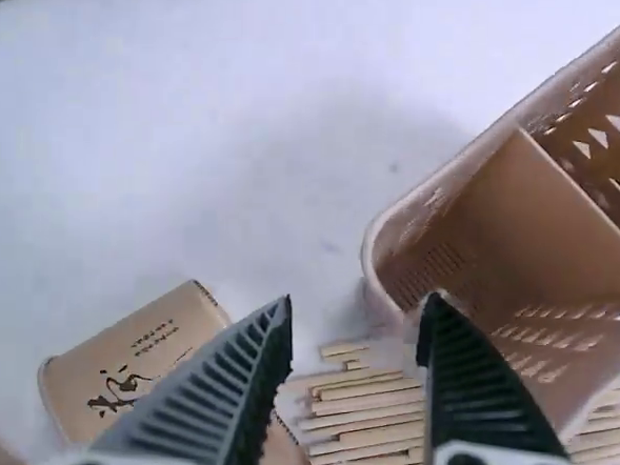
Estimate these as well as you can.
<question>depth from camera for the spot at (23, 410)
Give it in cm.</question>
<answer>The spot at (23, 410) has a depth from the camera of 29.8cm.</answer>
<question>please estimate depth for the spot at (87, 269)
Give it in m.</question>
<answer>In camera coordinates, the spot at (87, 269) has a depth of 0.307m.</answer>
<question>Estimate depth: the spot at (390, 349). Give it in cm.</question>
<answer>The distance from the camera to the spot at (390, 349) is 28.2cm.</answer>
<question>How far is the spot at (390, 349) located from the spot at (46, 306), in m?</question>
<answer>The straight-line distance between the spot at (390, 349) and the spot at (46, 306) is 0.216m.</answer>
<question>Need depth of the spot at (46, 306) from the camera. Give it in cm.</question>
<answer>The estimated depth of the spot at (46, 306) from the camera is 30.5cm.</answer>
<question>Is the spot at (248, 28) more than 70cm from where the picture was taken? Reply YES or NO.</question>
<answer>NO</answer>
